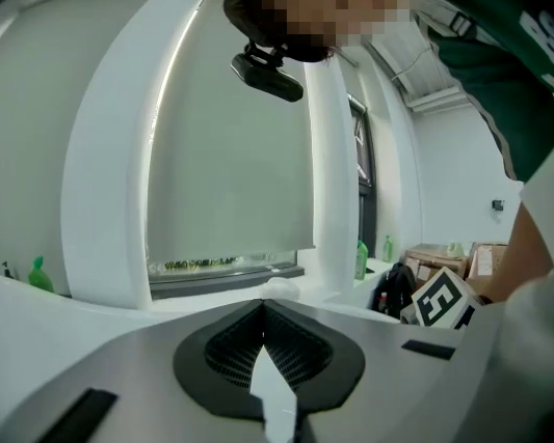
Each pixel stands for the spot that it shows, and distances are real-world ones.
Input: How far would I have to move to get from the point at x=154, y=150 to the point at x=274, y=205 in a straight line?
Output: Around 53.8 centimetres, point to point.
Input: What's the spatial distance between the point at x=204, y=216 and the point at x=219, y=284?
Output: Around 32.1 centimetres, point to point.
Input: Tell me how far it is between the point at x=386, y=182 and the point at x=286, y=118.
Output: roughly 102.5 centimetres
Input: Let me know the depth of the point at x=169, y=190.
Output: Close to 48.7 centimetres.
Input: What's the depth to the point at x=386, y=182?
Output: The camera is 120.8 centimetres from the point at x=386, y=182.
